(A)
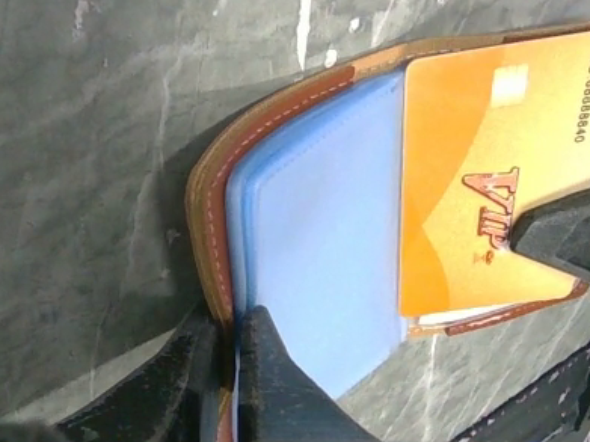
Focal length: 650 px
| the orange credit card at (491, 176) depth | 17.4cm. |
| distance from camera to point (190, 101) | 12.5cm. |
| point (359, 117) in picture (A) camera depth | 14.7cm. |
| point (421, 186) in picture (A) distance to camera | 17.2cm. |
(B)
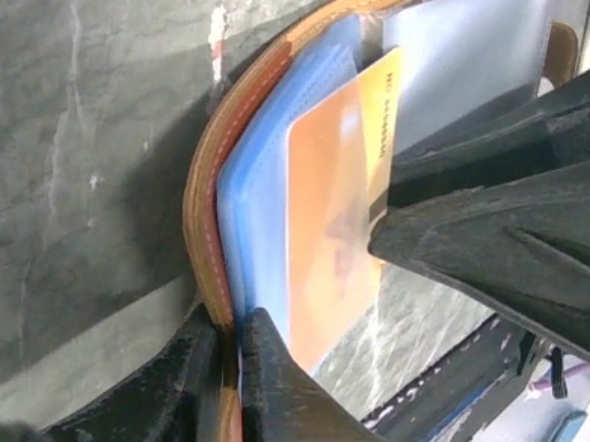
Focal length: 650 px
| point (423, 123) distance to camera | 19.7cm. |
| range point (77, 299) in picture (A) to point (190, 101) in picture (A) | 4.5cm. |
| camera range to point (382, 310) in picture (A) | 19.0cm. |
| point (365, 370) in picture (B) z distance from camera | 27.2cm. |
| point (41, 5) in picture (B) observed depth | 10.6cm. |
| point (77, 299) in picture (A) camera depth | 12.8cm. |
